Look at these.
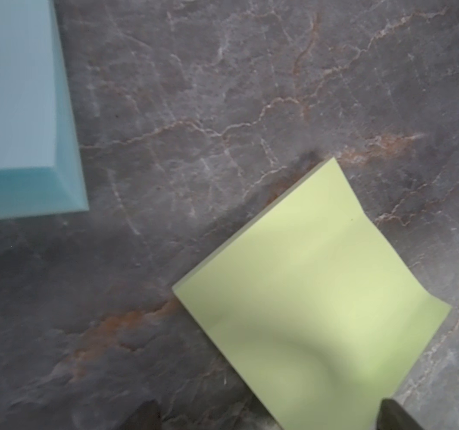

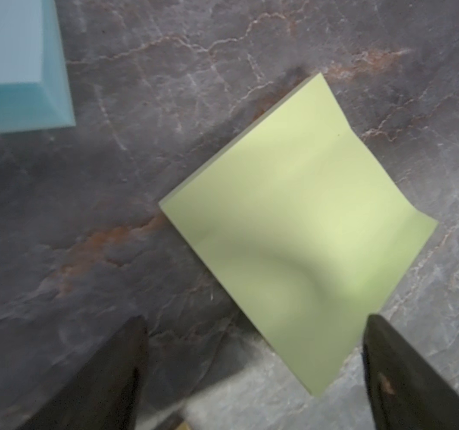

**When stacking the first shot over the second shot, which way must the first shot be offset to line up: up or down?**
up

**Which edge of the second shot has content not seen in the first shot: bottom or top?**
bottom

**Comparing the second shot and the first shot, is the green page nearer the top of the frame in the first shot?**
no

